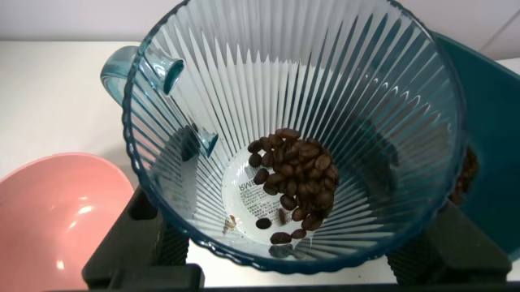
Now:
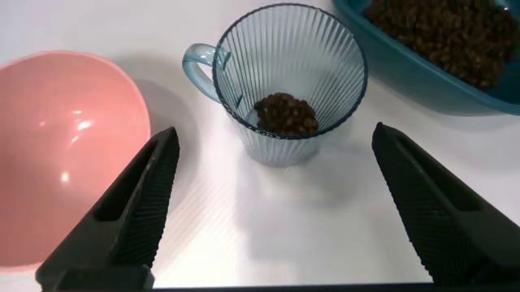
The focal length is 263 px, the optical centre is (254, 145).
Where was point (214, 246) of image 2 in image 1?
out of view
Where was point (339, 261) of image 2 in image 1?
out of view
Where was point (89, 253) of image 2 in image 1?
on the gripper
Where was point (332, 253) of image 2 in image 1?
out of view
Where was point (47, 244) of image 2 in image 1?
out of view
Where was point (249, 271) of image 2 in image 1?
out of view
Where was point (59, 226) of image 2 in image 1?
out of view
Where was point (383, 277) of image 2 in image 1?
out of view
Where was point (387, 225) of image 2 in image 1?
out of view
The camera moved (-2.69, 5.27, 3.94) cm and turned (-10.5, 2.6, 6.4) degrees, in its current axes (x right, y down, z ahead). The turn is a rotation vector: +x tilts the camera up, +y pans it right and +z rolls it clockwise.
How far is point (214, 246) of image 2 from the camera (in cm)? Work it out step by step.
In image 1: out of view, so can't triangulate
Estimated depth ~ 21.7 cm
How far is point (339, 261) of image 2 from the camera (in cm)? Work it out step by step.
In image 1: out of view, so can't triangulate
Estimated depth ~ 21.0 cm
